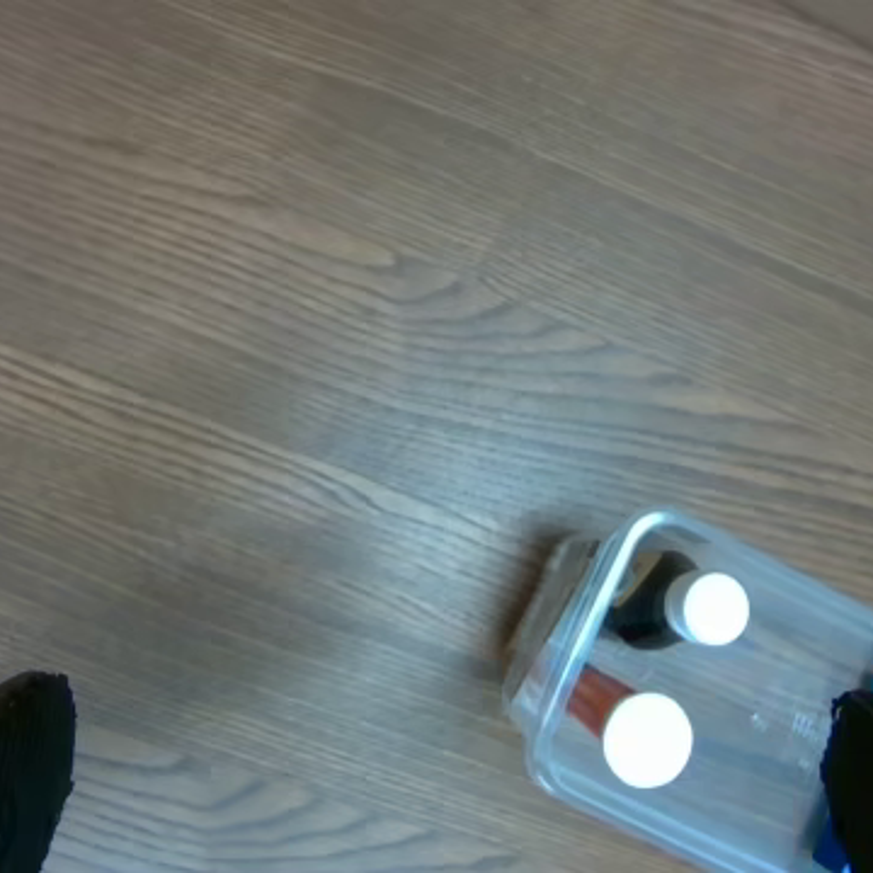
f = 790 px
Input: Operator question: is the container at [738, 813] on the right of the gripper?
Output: Yep
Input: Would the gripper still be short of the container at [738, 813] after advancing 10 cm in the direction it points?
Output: Yep
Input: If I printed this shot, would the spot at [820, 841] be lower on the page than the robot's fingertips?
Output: Yep
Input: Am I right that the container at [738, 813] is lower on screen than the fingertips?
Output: Yep
